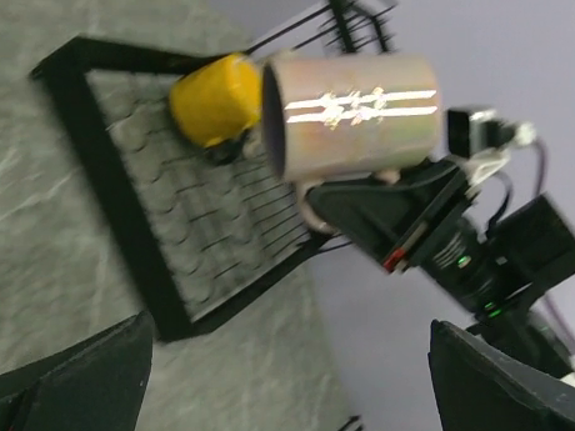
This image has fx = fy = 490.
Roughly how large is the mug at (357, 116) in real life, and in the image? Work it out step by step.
Physical span: about 13.9 cm
Endpoints: (261, 119), (441, 115)
Apparent span = sqrt((441 - 261)^2 + (119 - 115)^2) = 180 px
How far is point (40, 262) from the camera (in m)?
0.405
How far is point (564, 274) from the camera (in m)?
0.402
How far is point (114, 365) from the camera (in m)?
0.121
